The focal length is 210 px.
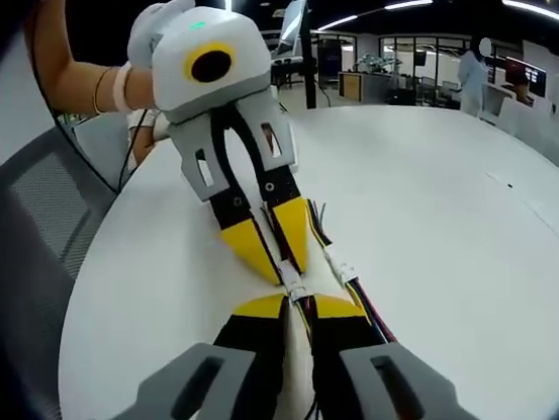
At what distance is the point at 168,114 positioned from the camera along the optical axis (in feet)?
0.371

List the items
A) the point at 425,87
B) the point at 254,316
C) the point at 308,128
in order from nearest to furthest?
the point at 254,316
the point at 308,128
the point at 425,87

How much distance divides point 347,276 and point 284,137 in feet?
0.334

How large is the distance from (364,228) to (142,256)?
0.674 feet

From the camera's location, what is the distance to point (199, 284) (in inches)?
5.64

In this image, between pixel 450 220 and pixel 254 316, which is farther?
pixel 450 220

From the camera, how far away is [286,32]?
0.516 metres

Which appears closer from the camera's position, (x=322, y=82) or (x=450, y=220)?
(x=450, y=220)

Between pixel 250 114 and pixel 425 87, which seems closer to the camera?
pixel 250 114

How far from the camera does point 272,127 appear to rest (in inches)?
5.27

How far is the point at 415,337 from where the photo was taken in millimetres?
91

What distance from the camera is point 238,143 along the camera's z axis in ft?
1.227

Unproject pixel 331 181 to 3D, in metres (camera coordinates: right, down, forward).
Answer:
(0.058, -0.032, 0.235)

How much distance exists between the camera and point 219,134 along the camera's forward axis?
15.2cm

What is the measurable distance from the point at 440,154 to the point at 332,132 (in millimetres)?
206

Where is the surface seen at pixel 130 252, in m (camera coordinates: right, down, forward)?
(-0.150, 0.044, 0.173)

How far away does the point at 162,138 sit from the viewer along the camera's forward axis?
72.1cm

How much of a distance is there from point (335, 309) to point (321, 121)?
42.7 centimetres

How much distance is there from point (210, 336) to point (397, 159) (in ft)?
0.998

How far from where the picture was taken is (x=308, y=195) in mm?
217

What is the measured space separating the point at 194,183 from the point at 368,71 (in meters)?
5.486

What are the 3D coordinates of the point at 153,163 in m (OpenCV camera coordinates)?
(-0.251, -0.088, 0.359)

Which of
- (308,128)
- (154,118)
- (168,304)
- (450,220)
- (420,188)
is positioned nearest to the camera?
(168,304)
